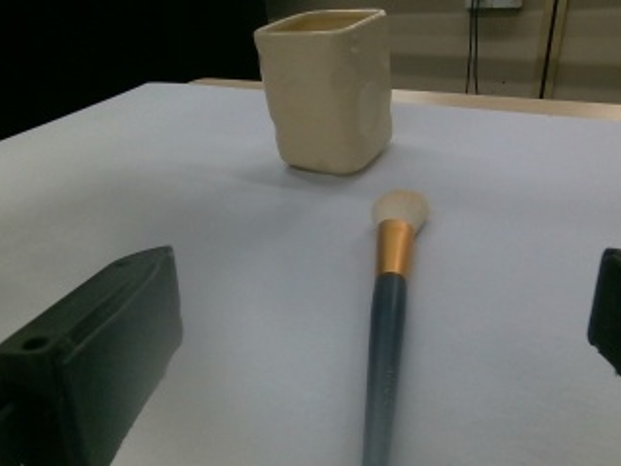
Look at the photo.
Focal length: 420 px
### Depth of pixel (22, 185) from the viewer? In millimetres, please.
It's 421 millimetres away.

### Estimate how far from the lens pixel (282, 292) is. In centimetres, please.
Somewhere near 23.9 centimetres.

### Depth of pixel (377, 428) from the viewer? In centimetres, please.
Approximately 15.5 centimetres.

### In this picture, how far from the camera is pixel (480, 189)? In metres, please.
0.292 metres from the camera.

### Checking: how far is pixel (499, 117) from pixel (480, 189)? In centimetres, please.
Just about 13.5 centimetres.

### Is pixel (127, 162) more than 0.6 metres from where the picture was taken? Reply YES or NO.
NO

